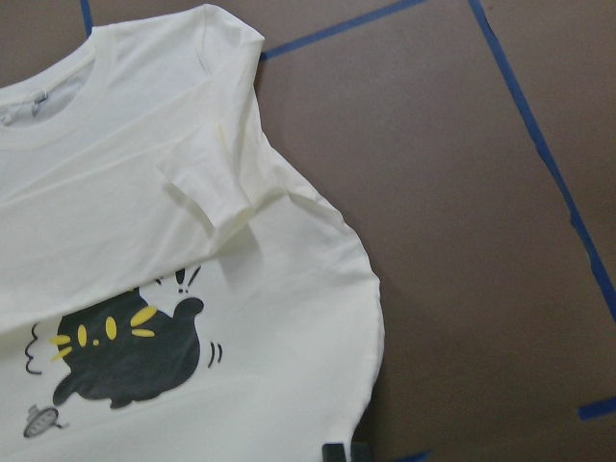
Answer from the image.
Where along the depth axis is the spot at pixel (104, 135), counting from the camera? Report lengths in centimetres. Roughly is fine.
46
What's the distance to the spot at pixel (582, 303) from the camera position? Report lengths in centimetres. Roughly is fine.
36
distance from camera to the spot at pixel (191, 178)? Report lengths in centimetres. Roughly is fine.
44
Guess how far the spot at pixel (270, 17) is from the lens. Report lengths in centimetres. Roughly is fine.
47
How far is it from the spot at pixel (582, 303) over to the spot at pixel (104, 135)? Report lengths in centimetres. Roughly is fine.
47
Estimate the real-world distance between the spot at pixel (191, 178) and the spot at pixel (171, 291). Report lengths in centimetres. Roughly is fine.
11
